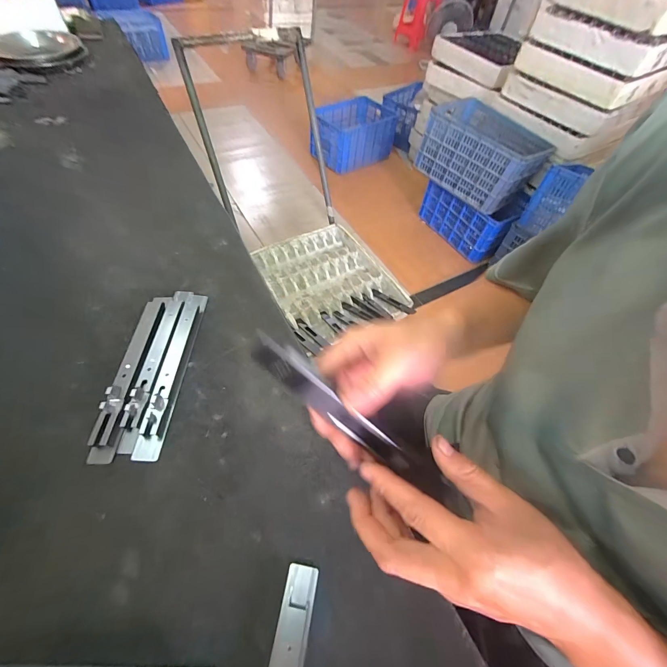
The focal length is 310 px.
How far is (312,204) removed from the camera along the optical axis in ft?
5.55

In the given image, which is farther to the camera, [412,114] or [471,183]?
[412,114]

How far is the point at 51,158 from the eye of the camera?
60.0cm

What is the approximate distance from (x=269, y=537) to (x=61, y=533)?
7.35 inches

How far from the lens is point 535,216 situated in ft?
4.21

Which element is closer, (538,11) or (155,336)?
(155,336)

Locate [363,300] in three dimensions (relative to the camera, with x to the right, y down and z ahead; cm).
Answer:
(10.7, -11.8, 113.3)

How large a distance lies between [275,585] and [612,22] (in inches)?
73.10

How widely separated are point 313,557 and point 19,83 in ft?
3.71

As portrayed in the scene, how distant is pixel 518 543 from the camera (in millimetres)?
196

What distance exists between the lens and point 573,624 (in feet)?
0.63

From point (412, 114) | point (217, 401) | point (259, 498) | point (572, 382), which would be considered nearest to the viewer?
point (572, 382)

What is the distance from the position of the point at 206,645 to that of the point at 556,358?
36.2 cm

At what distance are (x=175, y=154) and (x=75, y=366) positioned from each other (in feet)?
1.56

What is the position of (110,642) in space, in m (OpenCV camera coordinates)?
(-0.178, 0.246, 0.249)

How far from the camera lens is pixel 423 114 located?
1791mm

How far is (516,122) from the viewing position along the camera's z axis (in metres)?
1.37

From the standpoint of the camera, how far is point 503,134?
139.3 cm

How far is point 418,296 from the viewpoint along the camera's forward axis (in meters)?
1.41

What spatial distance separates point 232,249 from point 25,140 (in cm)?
52.6

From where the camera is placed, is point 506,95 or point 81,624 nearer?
point 81,624

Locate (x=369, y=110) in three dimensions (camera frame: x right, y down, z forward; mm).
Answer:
(220, -1359, 1905)

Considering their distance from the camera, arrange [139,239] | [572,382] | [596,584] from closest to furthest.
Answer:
[596,584]
[572,382]
[139,239]
